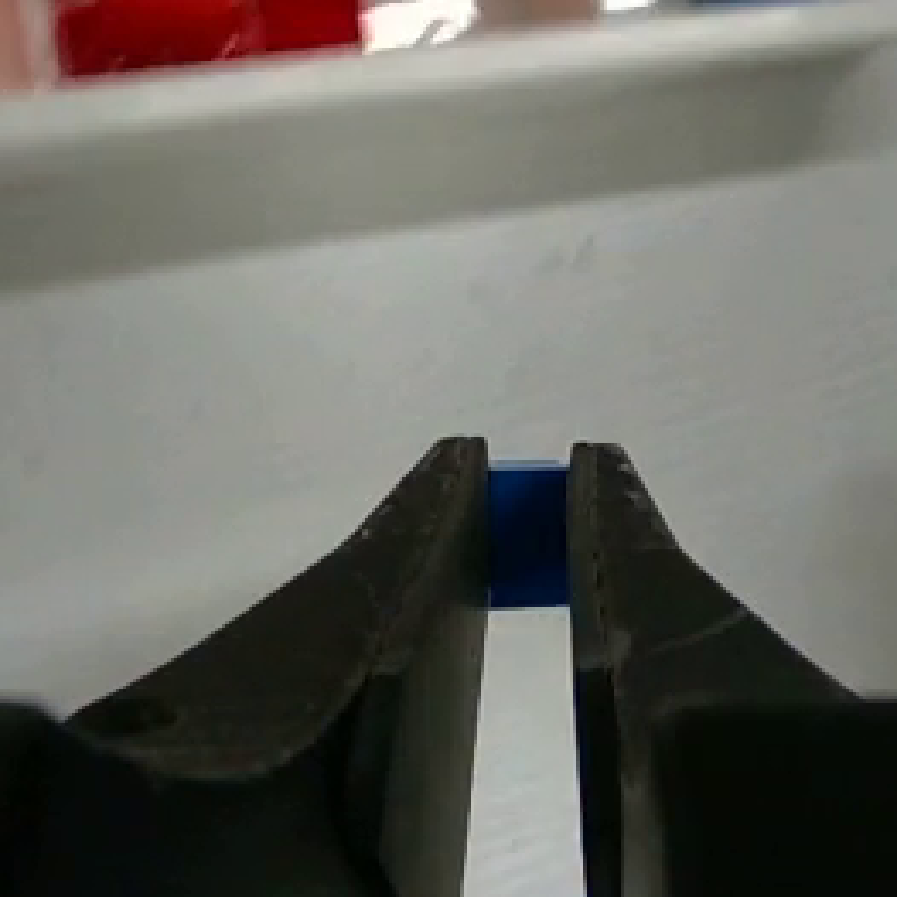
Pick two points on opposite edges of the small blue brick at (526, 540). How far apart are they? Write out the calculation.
True size ≈ 1.5 cm
Opposite edges: (526, 462), (526, 605)
Size in the image = 605 − 462 = 143 px
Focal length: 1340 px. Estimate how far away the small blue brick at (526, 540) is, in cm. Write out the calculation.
Depth = focal length × true size / size in the image = 1340 × 1.5 / 143 = 14.1 cm
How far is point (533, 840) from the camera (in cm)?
24.9
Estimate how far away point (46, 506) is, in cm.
22.6
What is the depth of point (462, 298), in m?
0.250
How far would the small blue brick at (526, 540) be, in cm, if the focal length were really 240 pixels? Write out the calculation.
Depth = focal length × true size / size in the image = 240 × 1.5 / 143 = 2.5 cm
